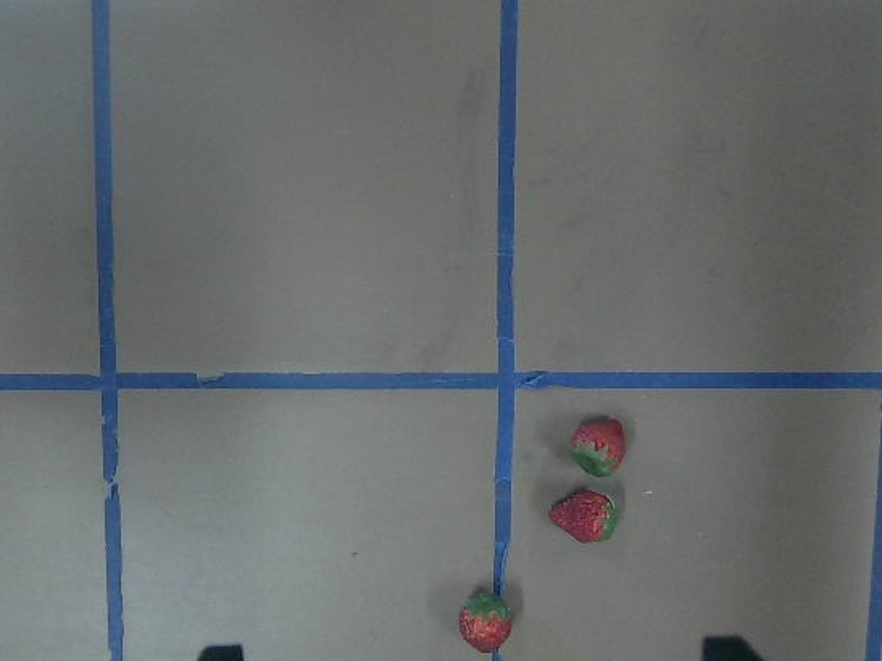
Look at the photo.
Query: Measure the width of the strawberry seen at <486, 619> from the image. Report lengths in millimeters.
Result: 31 mm
